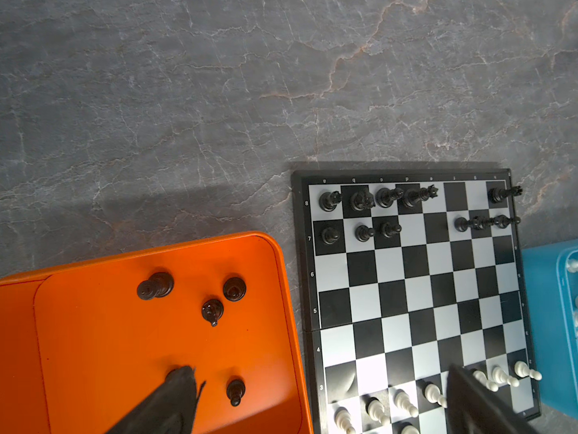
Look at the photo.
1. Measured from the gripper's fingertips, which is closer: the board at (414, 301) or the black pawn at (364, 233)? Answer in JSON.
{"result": "black pawn"}
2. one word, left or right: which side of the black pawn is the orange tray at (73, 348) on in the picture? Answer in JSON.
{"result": "left"}
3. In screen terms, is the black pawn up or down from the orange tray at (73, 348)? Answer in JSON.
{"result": "up"}
